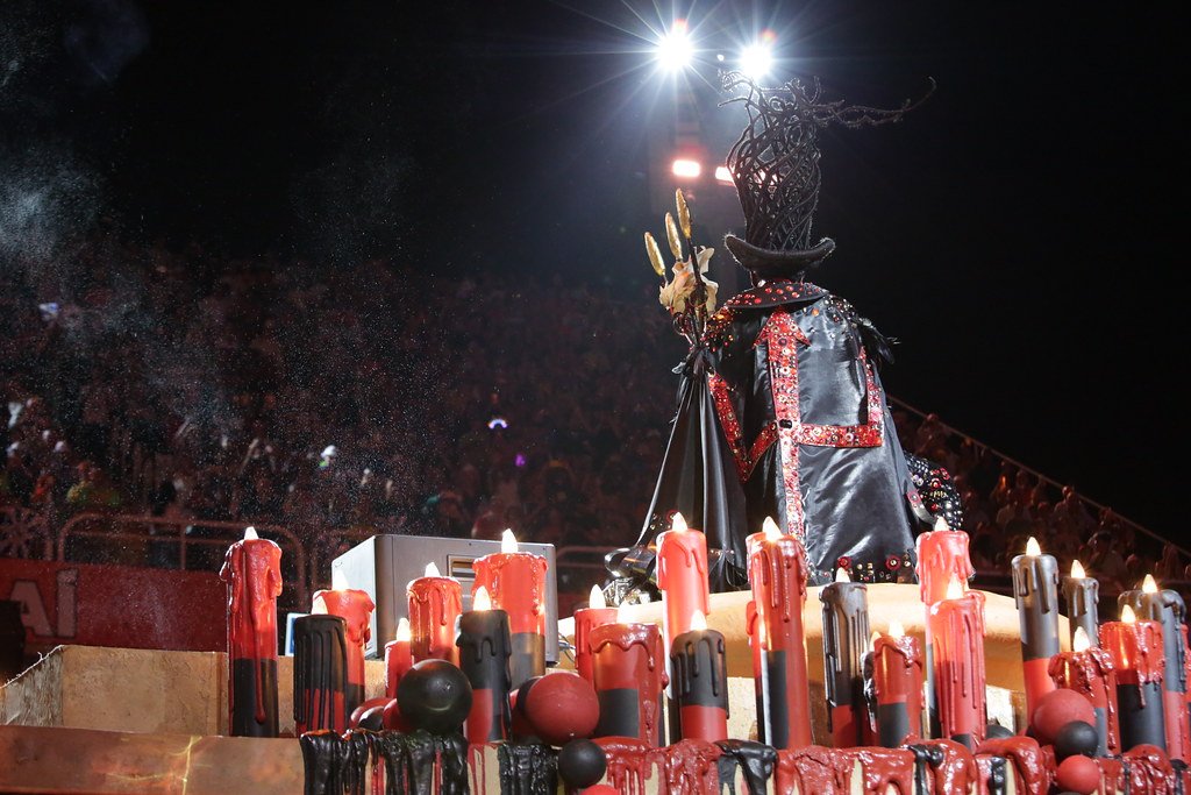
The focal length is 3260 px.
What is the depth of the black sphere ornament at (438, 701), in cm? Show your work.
Edges: (396, 697), (472, 697)
Real size ≈ 21.8 cm
Size in pixels = 472 − 396 = 76 px
Depth = focal length × real size ÷ size in pixels = 3260 × 21.8 ÷ 76 = 935.1 cm
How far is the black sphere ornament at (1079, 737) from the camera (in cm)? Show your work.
Edges: (1053, 743), (1100, 743)
Real size ≈ 14.4 cm
Size in pixels = 1100 − 1053 = 47 px
Depth = focal length × real size ÷ size in pixels = 3260 × 14.4 ÷ 47 = 998.8 cm
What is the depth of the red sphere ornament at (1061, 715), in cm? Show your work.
Edges: (1030, 728), (1091, 702)
Real size ≈ 20.3 cm
Size in pixels = √((1091 − 1030)² + (728 − 702)²) = 66 px
Depth = focal length × real size ÷ size in pixels = 3260 × 20.3 ÷ 66 = 1002.7 cm
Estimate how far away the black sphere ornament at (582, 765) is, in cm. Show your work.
Edges: (582, 739), (582, 790)
Real size ≈ 14.8 cm
Size in pixels = 790 − 739 = 51 px
Depth = focal length × real size ÷ size in pixels = 3260 × 14.8 ÷ 51 = 946.0 cm
